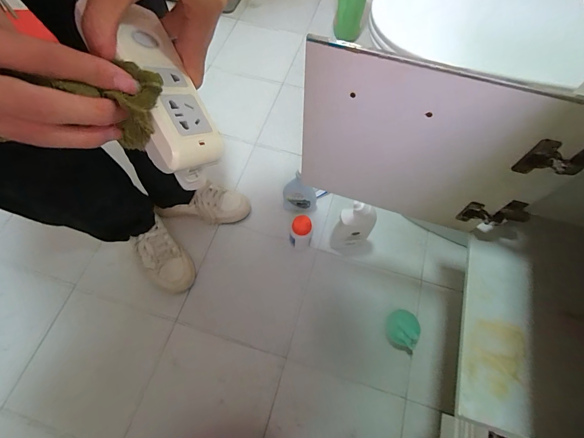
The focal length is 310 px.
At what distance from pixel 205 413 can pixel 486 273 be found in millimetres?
683

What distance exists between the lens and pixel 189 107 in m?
0.243

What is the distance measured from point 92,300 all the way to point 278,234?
555mm

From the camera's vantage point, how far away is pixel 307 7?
1.505 meters

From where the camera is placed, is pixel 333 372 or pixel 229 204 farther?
pixel 229 204

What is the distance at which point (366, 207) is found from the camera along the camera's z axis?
2.299 ft

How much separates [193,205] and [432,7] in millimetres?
1209

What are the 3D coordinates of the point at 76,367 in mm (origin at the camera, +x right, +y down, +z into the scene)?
(-562, 388, 799)

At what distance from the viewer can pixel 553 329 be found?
0.582 m

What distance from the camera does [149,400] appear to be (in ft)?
2.430

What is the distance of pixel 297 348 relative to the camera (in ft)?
2.651

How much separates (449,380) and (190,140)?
0.862m

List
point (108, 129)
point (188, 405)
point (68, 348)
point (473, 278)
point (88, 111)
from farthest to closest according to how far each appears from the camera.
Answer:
point (68, 348) → point (188, 405) → point (473, 278) → point (108, 129) → point (88, 111)

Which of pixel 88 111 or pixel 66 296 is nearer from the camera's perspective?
pixel 88 111

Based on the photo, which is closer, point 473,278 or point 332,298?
point 473,278

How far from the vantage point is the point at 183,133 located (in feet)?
0.754

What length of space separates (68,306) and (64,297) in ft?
0.099

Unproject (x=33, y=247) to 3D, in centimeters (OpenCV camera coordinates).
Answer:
(-75.2, 8.3, 89.1)

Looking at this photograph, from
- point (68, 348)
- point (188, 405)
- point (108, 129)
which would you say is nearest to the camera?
point (108, 129)

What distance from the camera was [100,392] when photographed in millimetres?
771

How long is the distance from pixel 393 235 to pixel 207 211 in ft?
1.838

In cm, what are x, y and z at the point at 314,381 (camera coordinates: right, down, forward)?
(5.6, 40.8, 76.9)

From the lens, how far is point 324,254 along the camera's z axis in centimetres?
91.8
